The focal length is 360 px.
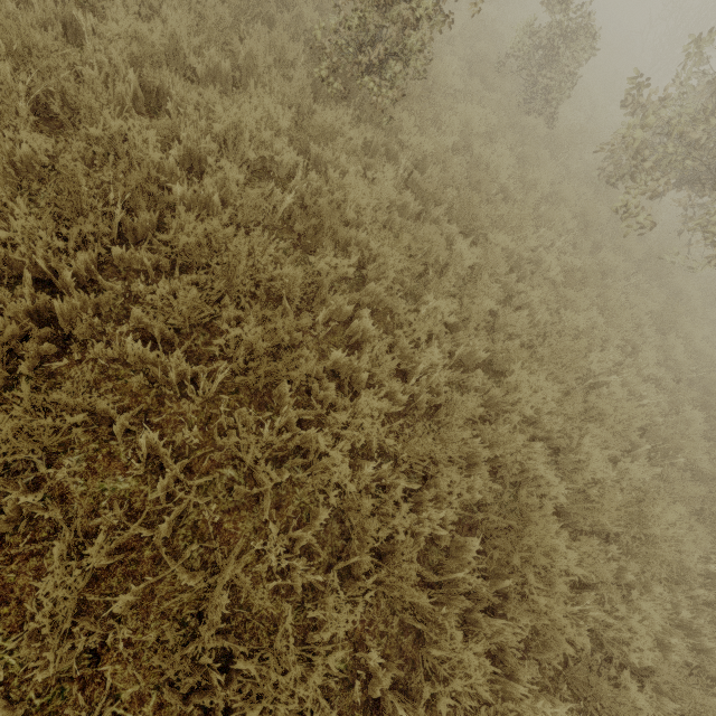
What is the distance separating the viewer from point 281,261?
3.66 m

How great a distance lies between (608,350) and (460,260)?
312cm

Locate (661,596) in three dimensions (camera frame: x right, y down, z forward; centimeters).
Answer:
(340, 268, 401)

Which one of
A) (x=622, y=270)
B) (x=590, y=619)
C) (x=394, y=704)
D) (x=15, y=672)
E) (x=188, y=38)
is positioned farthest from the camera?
(x=622, y=270)

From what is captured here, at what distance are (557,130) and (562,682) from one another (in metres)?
10.3

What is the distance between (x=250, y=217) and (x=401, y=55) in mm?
3356

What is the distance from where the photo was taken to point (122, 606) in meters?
2.12

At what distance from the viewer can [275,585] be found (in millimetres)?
2717

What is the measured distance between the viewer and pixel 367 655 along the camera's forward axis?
2.67 m

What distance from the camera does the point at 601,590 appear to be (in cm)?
379

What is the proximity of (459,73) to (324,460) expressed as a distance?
30.2 feet

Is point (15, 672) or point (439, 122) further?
point (439, 122)

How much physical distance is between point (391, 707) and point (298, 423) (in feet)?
7.16

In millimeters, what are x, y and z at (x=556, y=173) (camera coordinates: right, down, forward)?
(4511, -4181, 8133)

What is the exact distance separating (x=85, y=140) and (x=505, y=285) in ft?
18.0

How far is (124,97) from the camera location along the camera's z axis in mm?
3633

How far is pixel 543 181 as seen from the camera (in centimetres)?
692

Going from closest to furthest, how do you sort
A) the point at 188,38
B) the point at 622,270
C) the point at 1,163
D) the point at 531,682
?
the point at 1,163 → the point at 531,682 → the point at 188,38 → the point at 622,270

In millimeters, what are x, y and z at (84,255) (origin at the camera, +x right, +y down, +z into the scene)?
(-2125, -795, 2781)

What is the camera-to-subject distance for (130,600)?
2.05 m

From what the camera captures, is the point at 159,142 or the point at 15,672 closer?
the point at 15,672

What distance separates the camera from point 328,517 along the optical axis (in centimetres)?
286

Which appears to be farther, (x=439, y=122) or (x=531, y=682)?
(x=439, y=122)
